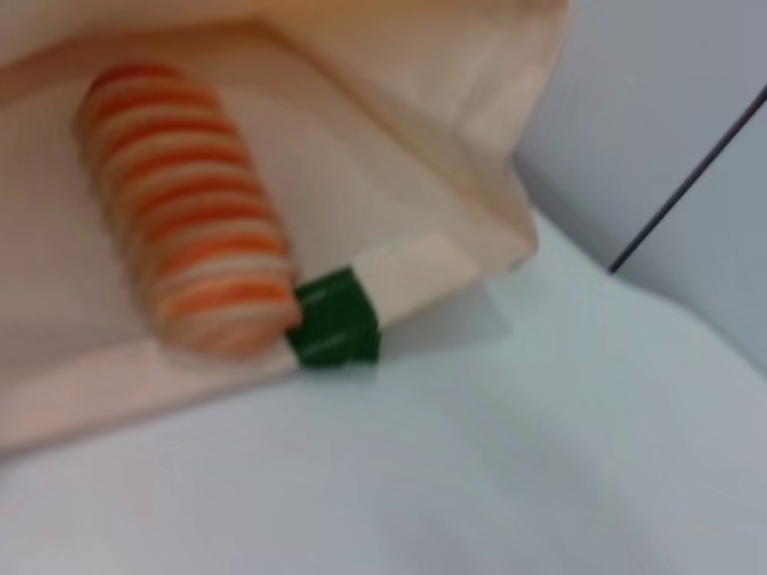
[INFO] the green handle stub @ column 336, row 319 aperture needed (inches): 1.3
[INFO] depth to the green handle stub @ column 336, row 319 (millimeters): 298
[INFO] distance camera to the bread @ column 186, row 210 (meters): 0.290
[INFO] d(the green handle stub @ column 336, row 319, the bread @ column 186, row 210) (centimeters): 7.4
